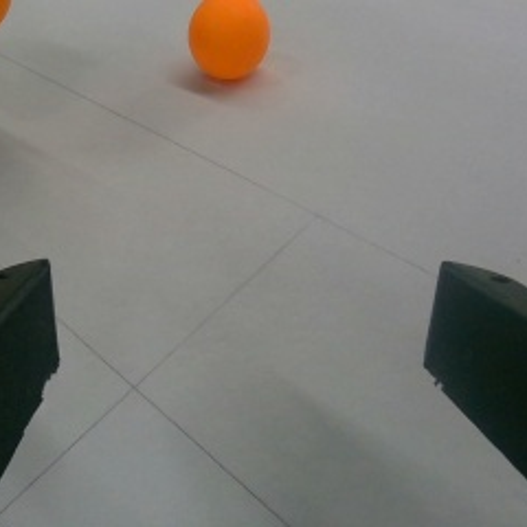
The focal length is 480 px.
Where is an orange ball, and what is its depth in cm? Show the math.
Location: (227, 29)
Endpoints: (189, 40), (268, 40)
Apparent size = 268 - 189 = 79 px
Actual size ≈ 3.7 cm
Depth = focal length × actual size / apparent size = 480 × 3.7 / 79 = 22.5 cm
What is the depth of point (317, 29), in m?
0.282
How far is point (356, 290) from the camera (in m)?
0.154
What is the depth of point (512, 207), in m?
0.176
